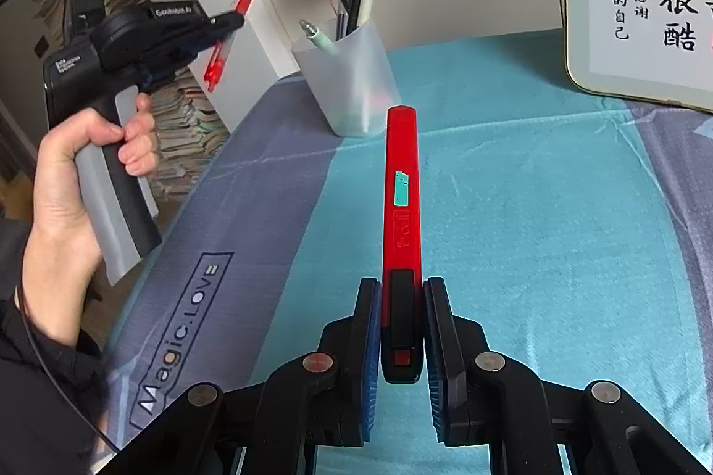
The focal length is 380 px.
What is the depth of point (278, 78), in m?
0.717
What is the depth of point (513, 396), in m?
0.065
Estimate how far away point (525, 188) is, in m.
0.242
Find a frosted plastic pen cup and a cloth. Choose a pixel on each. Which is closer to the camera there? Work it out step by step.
Frosted plastic pen cup: pixel (354, 87), depth ≈ 30.6 cm
Cloth: pixel (662, 252), depth ≈ 17.6 cm
Compare the depths: 17.6 < 30.6
Closer to the camera: cloth
